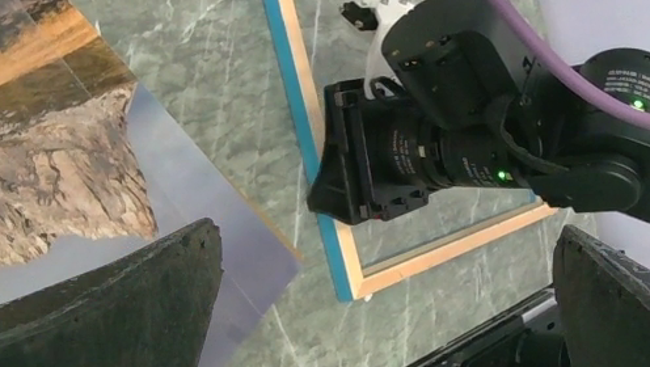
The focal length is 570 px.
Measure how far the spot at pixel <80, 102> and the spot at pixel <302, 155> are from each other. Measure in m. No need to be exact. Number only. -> 0.17
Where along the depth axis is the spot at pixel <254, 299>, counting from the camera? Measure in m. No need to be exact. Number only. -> 0.43
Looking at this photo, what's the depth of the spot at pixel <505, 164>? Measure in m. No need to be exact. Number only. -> 0.31
